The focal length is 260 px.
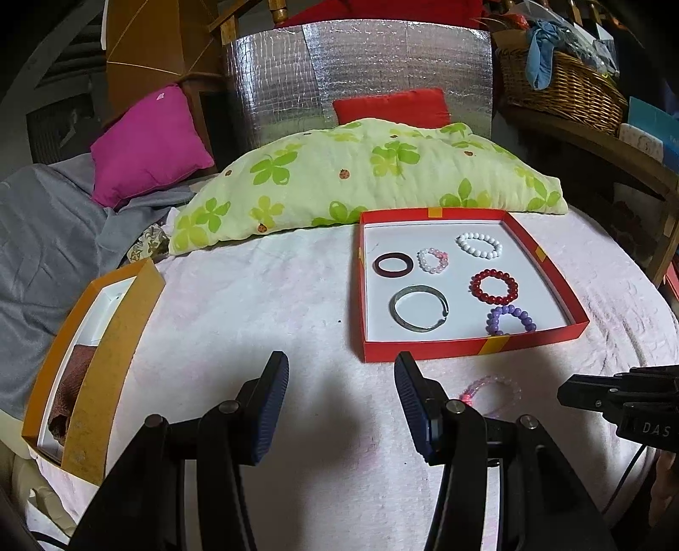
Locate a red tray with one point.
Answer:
(429, 351)

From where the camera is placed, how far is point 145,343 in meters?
0.289

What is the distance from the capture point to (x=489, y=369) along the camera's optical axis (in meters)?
0.212

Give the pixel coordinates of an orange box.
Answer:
(93, 365)

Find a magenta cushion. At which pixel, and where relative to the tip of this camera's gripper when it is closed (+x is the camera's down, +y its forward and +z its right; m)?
[148, 143], offset (-0.444, 0.361, -0.530)

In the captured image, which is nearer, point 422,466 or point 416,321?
point 422,466

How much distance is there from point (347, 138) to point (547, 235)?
0.448m

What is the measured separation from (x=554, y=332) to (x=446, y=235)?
0.228 m

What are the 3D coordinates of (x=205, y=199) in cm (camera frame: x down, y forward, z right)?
(-18.8, 46.5, -27.6)

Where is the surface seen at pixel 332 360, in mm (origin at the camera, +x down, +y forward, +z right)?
(68, 248, -6)

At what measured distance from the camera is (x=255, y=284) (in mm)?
352

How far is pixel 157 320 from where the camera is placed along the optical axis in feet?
1.055

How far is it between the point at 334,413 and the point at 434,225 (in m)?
0.333

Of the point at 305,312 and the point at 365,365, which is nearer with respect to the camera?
the point at 365,365

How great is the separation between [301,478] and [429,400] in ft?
0.496

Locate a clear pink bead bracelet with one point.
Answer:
[493, 391]

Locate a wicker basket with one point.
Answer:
(561, 88)

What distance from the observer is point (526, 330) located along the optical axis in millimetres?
232

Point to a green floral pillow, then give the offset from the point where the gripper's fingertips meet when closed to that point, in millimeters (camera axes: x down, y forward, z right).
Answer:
(366,178), offset (-230, 293, 47)

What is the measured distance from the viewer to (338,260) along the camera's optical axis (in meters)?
0.370

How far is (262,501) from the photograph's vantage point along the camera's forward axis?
150 mm

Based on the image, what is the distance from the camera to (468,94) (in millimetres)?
689

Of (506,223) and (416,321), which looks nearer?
(416,321)
